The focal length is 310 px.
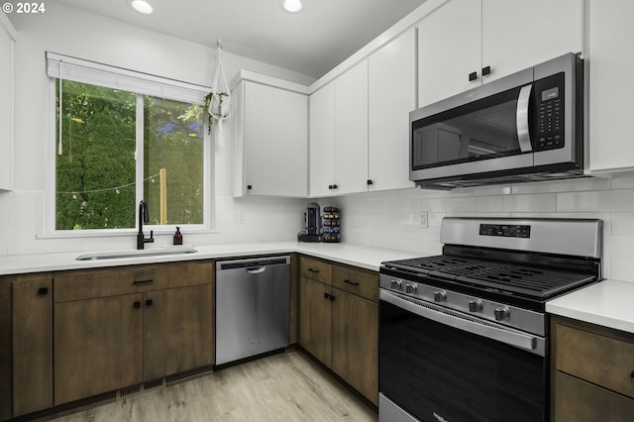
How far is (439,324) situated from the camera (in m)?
1.37

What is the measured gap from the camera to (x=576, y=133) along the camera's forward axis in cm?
120

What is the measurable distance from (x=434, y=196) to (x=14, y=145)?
2.91 meters

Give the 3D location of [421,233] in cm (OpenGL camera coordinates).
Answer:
(76, -16, -226)

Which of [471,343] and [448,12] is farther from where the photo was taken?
[448,12]

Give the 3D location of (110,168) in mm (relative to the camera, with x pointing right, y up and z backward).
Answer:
(-1670, 340, -2521)

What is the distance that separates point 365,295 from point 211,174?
189 centimetres

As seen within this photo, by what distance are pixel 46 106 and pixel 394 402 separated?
301cm

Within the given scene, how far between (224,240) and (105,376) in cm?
133

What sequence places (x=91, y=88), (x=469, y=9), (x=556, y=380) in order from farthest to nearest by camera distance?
(x=91, y=88) → (x=469, y=9) → (x=556, y=380)

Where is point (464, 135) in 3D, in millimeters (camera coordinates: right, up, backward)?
(741, 382, -1571)

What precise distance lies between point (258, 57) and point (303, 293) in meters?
2.30

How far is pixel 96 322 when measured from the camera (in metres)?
1.89

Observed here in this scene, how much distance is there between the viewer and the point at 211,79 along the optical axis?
2898mm

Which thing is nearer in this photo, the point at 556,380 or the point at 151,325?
the point at 556,380

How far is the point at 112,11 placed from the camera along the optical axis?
237 centimetres

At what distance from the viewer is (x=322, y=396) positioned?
2033 millimetres

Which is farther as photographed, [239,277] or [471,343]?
[239,277]

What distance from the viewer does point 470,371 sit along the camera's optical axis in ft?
4.10

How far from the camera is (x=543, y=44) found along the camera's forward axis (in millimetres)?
1322

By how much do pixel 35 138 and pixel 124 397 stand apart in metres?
1.89

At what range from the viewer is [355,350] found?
1.93m

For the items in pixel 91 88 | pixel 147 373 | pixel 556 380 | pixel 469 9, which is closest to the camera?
pixel 556 380
